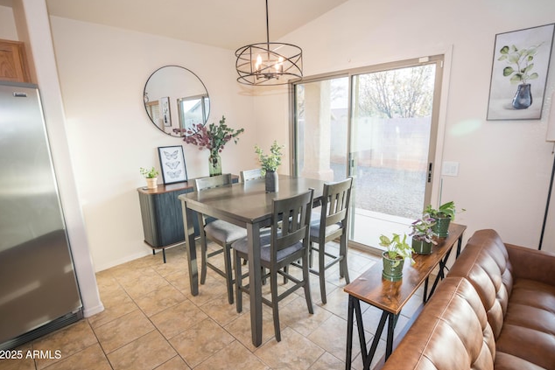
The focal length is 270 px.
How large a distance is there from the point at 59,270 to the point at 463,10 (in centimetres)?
388

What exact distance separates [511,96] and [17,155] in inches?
144

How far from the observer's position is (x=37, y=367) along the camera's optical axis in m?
1.85

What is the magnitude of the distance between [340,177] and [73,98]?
121 inches

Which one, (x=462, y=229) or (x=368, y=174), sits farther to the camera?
(x=368, y=174)

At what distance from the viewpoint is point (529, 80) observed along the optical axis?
210cm

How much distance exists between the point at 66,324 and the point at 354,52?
376 centimetres

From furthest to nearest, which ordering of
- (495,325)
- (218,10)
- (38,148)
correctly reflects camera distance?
(218,10)
(38,148)
(495,325)

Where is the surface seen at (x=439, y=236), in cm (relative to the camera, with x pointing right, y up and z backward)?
(117, -37, -197)

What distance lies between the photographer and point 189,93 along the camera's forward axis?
11.8 ft

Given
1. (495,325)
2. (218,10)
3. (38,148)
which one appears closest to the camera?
(495,325)

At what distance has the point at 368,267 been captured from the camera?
3018 millimetres

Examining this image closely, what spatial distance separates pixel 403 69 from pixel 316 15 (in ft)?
4.17

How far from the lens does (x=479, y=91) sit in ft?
7.66

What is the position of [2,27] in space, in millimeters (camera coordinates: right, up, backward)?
(-2304, 1319, -2291)

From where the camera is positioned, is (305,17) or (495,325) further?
(305,17)

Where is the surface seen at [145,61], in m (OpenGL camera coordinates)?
(-1.52, 1.43, -3.16)

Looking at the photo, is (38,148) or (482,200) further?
(482,200)

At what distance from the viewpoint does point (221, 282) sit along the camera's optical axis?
2818 millimetres

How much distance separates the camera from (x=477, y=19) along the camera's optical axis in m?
2.25

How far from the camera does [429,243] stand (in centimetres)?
172

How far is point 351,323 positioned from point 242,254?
3.07 feet

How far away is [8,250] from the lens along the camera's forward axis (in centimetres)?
182
